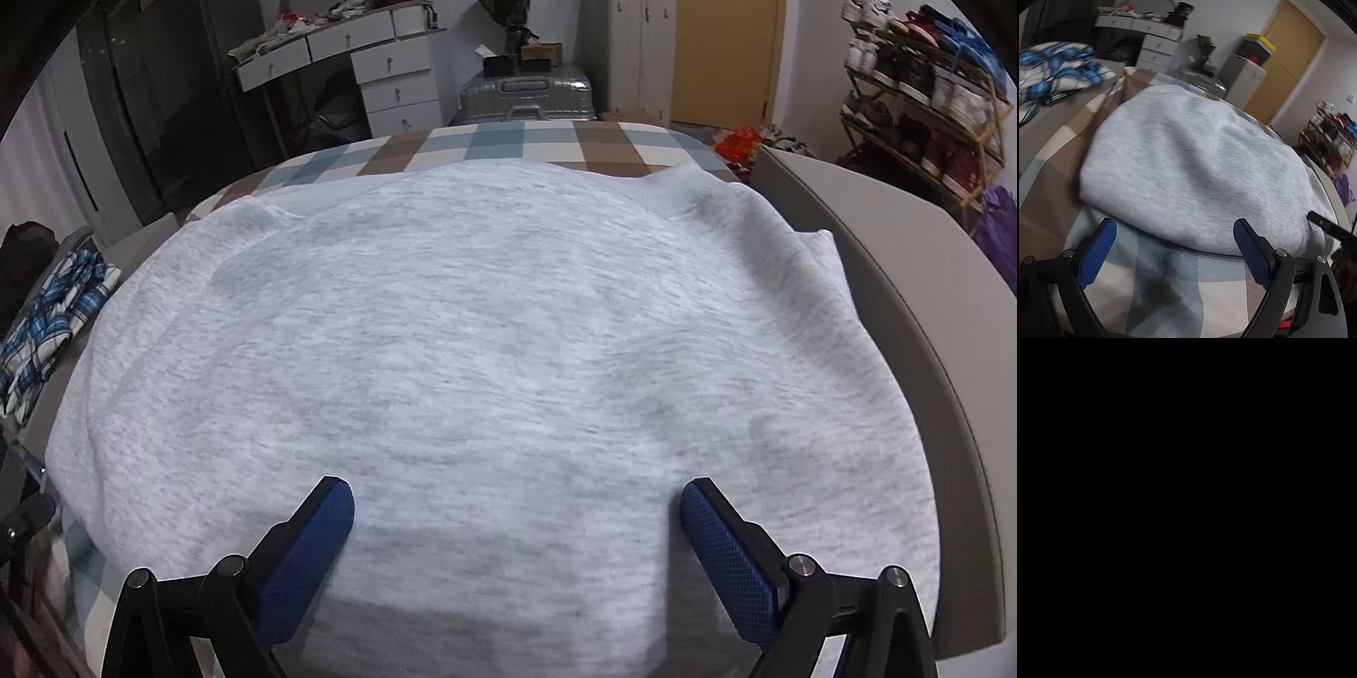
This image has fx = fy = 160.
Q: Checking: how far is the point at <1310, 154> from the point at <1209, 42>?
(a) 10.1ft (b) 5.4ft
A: b
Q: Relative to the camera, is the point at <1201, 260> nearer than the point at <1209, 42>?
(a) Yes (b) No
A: a
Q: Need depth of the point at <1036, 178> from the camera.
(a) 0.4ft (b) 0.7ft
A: a
